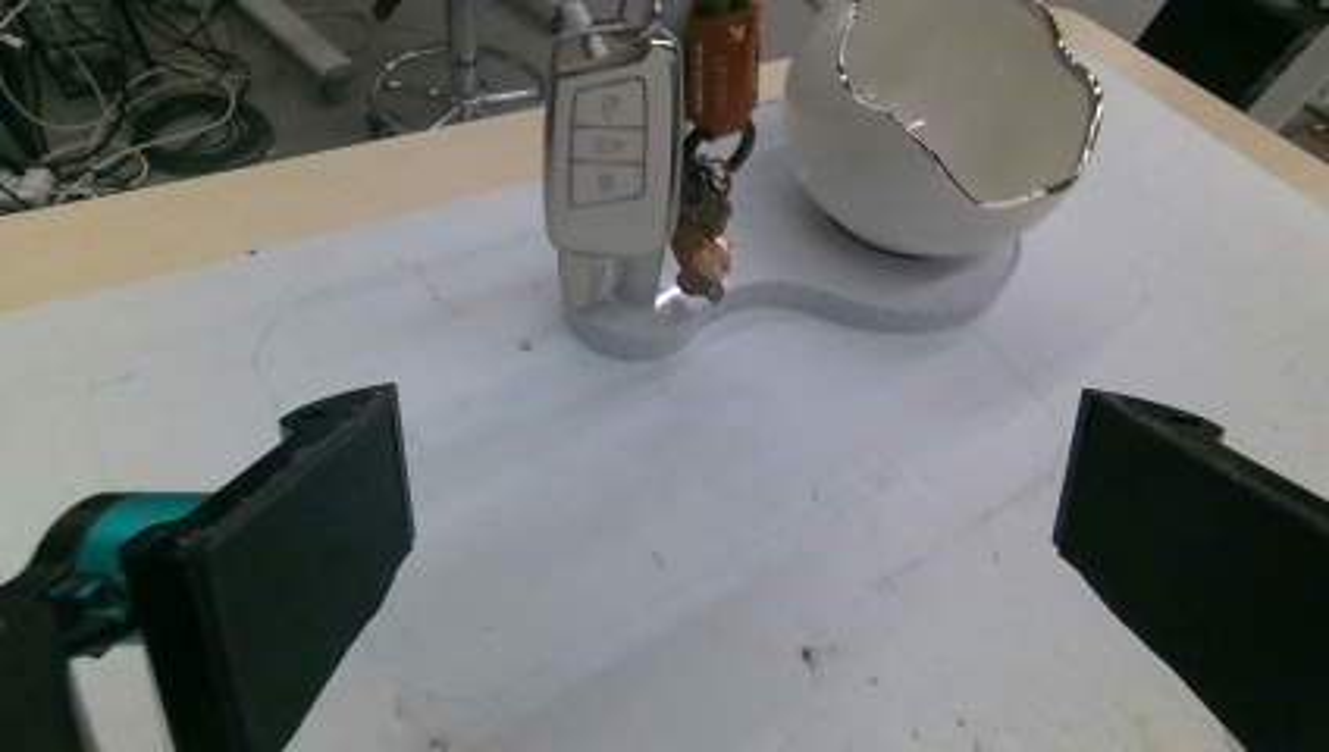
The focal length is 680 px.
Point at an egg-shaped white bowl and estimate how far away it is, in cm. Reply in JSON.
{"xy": [945, 98], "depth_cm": 33.9}
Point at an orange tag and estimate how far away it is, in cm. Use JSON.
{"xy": [722, 61], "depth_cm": 18.9}
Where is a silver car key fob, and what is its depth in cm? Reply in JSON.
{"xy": [615, 92], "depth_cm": 18.8}
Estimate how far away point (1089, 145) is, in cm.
28.9
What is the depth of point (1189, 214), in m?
0.413
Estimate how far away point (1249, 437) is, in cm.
31.0
